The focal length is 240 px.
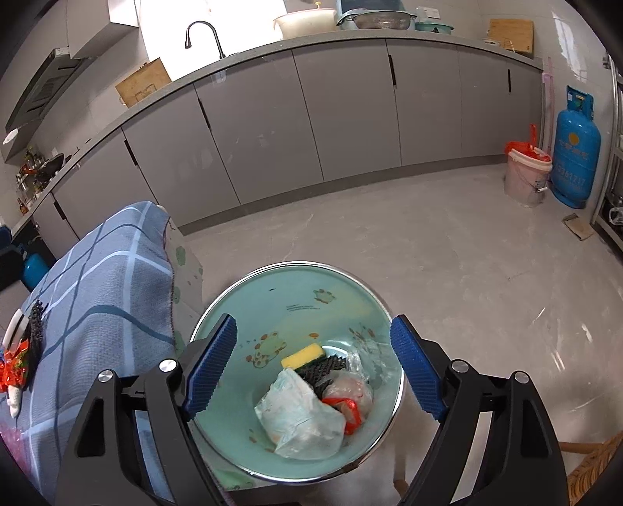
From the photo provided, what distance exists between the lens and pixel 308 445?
0.179 meters

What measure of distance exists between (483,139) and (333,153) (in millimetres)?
902

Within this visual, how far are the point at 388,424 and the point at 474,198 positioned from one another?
1133 mm

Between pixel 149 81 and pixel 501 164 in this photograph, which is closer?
pixel 149 81

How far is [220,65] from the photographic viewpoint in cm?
68.2

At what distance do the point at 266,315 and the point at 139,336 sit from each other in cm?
16.8

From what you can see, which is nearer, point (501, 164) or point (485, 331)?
point (485, 331)

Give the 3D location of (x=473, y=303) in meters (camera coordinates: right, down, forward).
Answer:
(0.483, 0.143, 0.592)

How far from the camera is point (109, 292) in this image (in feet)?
0.574

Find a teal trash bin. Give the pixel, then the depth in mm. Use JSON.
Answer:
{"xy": [304, 296], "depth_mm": 294}

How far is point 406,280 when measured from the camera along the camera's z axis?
722 mm

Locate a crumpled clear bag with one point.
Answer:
(300, 420)

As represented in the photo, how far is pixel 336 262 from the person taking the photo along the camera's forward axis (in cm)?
84.5

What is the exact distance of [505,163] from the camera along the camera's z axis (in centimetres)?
109.9

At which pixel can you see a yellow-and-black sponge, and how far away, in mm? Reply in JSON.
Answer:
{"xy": [308, 356], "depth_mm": 363}

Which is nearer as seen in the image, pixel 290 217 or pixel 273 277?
pixel 273 277

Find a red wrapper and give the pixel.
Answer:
(349, 413)

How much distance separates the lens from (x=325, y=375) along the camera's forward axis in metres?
0.308

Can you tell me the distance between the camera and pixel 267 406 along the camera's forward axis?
0.254m

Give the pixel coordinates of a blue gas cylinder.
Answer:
[576, 156]

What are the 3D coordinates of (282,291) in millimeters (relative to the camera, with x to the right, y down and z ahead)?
(-36, 42, 285)

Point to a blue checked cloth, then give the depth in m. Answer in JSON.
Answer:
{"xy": [105, 280], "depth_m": 0.187}

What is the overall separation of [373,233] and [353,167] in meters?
0.383
